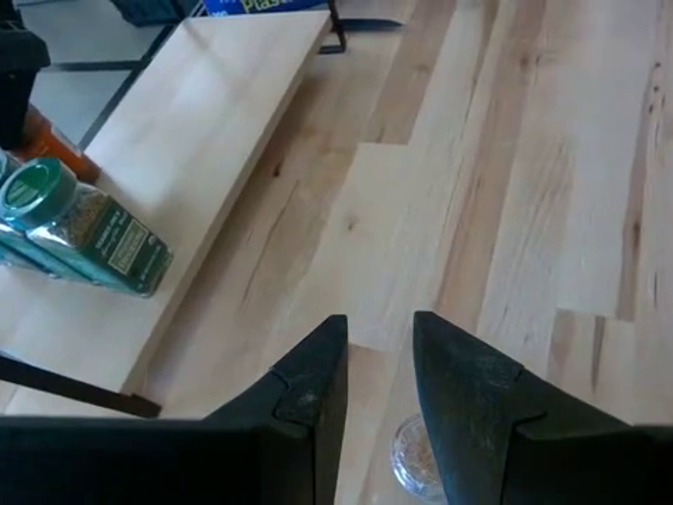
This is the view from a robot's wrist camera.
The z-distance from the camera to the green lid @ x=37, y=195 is 25.0 centimetres.
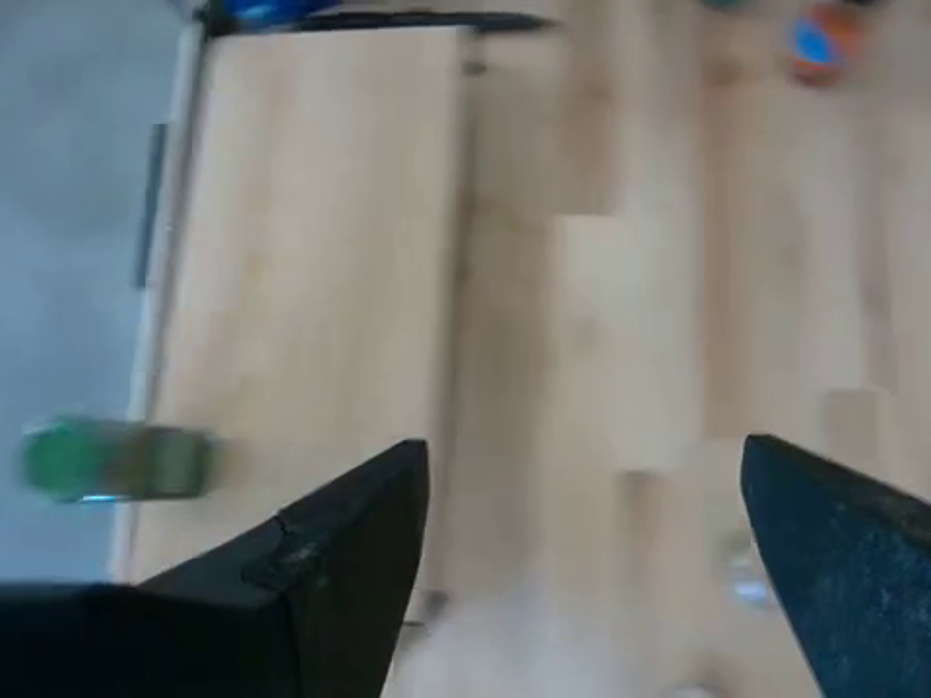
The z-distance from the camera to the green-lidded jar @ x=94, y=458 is 30.1 centimetres.
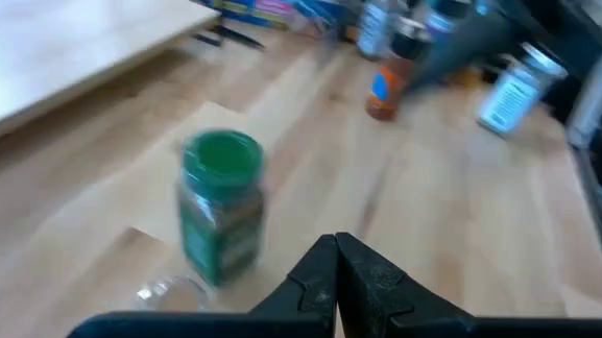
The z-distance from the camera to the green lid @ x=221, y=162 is 17.8 centimetres.
